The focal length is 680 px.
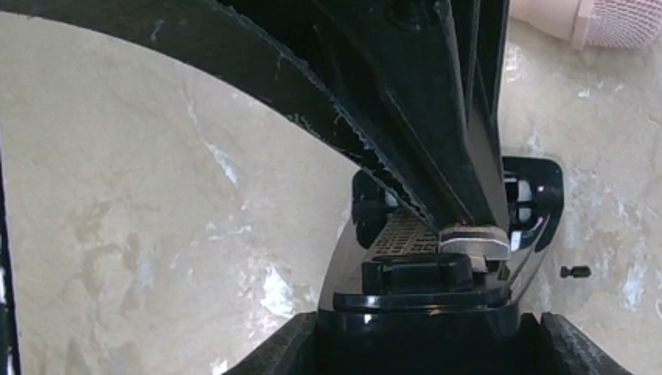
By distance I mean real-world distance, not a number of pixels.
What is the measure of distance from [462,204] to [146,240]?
0.776ft

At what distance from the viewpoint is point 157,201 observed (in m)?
0.352

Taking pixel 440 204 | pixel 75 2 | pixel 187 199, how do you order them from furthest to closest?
pixel 187 199
pixel 440 204
pixel 75 2

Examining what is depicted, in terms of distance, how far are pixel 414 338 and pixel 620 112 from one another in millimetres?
220

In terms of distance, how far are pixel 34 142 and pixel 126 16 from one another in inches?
11.52

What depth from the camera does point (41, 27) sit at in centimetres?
37.1

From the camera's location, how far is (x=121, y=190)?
35.7 centimetres

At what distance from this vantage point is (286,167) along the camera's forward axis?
0.336 metres

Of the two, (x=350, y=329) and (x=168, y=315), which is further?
(x=168, y=315)

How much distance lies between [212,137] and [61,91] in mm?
82

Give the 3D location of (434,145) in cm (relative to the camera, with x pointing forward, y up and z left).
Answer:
(13.3, 0.8, -2.1)

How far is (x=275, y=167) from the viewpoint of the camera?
0.337 m

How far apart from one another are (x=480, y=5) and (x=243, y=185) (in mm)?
207

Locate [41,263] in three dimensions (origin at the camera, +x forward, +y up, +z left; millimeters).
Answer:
(367, -40, 145)

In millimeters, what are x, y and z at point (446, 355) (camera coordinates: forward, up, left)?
(120, -31, -21)

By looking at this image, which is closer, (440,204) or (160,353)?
(440,204)

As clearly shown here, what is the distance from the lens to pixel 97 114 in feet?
1.187

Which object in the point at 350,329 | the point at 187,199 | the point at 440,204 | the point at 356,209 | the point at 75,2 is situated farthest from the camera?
the point at 187,199

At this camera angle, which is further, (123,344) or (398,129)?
(123,344)

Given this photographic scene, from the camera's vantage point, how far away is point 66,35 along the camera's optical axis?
36.7 centimetres

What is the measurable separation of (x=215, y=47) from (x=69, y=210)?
0.906 feet

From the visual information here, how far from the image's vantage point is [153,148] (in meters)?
0.354

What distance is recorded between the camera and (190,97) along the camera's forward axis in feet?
1.147
